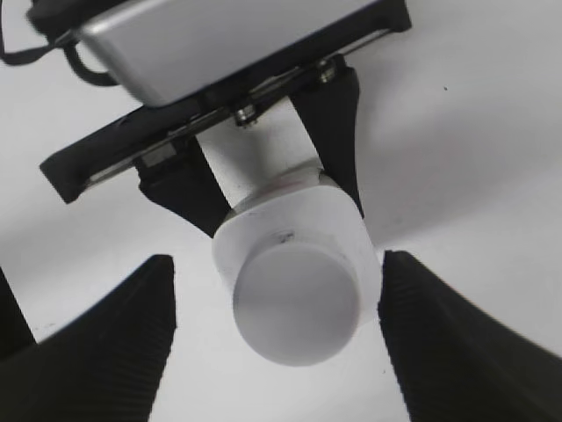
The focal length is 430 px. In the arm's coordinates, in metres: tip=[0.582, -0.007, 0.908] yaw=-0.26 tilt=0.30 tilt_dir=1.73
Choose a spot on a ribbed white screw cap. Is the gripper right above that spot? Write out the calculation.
Ribbed white screw cap: at (295, 303)
Going straight down, the gripper lands at: (281, 277)
Error right in the image ≈ 0.004 m
Error up in the image ≈ -0.007 m
Image right, in the arm's axes = (cos(yaw), sin(yaw)) = (cos(-0.26), sin(-0.26)) = (0.966, -0.257)
Image up, in the arm's axes = (-sin(yaw), cos(yaw)) = (0.257, 0.966)
Move = error right · image right + error up · image up = 0.004 · (0.966, -0.257) + (-0.007) · (0.257, 0.966) = (0.002, -0.008) m
Target = tip + move = (0.582, -0.007) + (0.002, -0.008) = (0.584, -0.015) m
Length of the move = √(0.002² + (-0.008)²) = 0.008 m
Lined up (within 0.02 m)? 0.008 < 0.02, so yes
